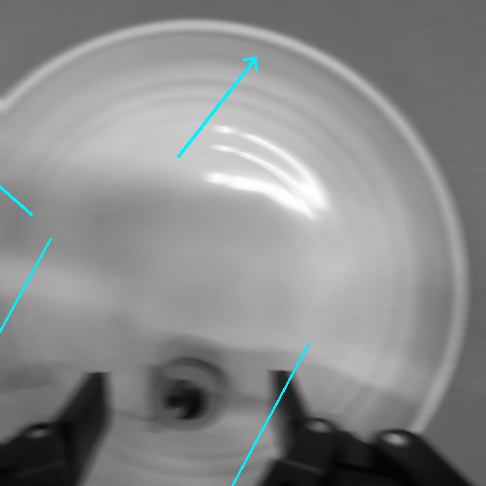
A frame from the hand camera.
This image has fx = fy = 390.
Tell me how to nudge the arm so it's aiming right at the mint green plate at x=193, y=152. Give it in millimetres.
2 millimeters to the right / 97 millimeters up
